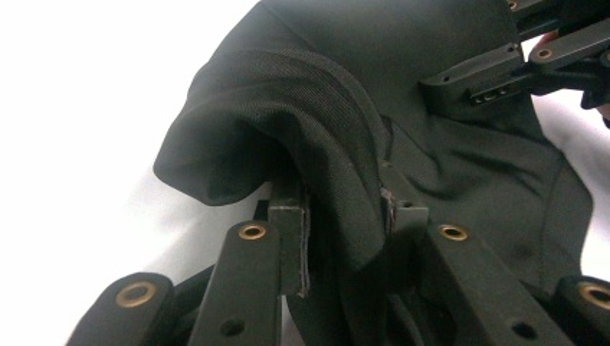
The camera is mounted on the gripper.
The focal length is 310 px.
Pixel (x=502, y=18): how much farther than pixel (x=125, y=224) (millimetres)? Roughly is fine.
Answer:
Behind pixel (x=125, y=224), at a greater camera distance, sits pixel (x=502, y=18), by 28 millimeters.
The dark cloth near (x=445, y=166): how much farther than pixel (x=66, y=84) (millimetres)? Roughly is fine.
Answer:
Behind pixel (x=66, y=84), at a greater camera distance, sits the dark cloth near (x=445, y=166), by 43 millimeters.
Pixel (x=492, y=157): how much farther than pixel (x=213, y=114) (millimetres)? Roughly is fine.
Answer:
Behind pixel (x=213, y=114), at a greater camera distance, sits pixel (x=492, y=157), by 102 millimeters.
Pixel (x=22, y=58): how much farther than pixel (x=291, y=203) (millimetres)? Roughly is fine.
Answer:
Behind pixel (x=291, y=203), at a greater camera distance, sits pixel (x=22, y=58), by 56 millimeters.
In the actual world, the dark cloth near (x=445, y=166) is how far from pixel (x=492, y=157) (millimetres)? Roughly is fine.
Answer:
The real-world distance between the dark cloth near (x=445, y=166) and pixel (x=492, y=157) is approximately 33 millimeters.
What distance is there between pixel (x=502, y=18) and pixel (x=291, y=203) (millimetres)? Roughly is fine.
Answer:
The actual distance between pixel (x=502, y=18) and pixel (x=291, y=203) is close to 143 millimeters.
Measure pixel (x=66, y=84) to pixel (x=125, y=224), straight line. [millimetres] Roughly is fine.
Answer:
The estimated distance from pixel (x=125, y=224) to pixel (x=66, y=84) is 71 millimeters.
